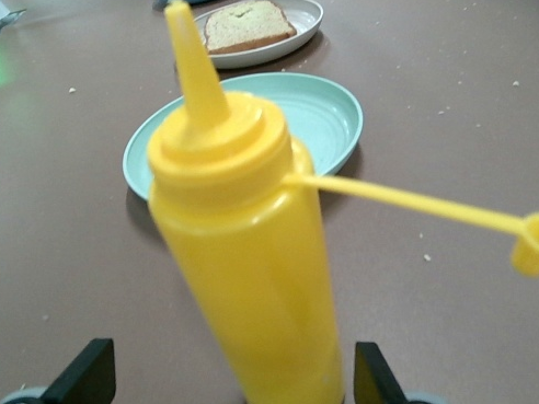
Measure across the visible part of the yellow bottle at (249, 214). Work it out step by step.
Actual span ≈ 4.0 cm
Edges: (173, 254), (303, 187)
Span in the image = √((303 − 173)² + (254 − 187)²) = 146 px
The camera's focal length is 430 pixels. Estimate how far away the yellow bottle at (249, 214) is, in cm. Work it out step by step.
Distance from the camera = focal length × actual span ÷ span in the image = 430 × 4.0 ÷ 146 = 11.8 cm
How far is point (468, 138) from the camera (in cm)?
32.8
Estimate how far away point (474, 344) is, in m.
0.206
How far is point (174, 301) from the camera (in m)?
0.260
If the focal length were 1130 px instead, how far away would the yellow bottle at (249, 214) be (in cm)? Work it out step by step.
Distance from the camera = focal length × actual span ÷ span in the image = 1130 × 4.0 ÷ 146 = 31.0 cm
